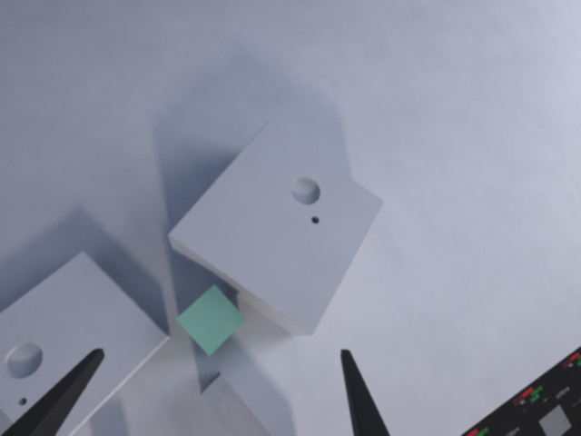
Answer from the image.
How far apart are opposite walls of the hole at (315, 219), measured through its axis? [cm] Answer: 0.6
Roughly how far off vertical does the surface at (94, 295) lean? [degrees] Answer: 90
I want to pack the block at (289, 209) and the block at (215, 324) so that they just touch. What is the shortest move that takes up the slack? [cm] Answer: 0.7
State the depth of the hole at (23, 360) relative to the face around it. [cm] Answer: 0.5
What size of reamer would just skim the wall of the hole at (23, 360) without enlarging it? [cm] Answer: 2.1
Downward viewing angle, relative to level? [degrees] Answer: 65
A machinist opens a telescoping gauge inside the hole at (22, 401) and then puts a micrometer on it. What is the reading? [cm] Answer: 0.4
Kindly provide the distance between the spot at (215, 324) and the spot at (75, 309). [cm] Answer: 9.7
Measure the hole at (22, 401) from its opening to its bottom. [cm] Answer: 0.5
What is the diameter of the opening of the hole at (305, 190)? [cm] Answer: 2.6
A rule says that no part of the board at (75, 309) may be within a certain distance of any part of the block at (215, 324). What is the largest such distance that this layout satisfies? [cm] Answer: 1.2
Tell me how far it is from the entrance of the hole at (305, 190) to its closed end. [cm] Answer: 0.4
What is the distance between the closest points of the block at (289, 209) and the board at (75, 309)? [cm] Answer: 4.6
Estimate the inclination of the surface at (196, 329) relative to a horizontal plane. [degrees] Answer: 0
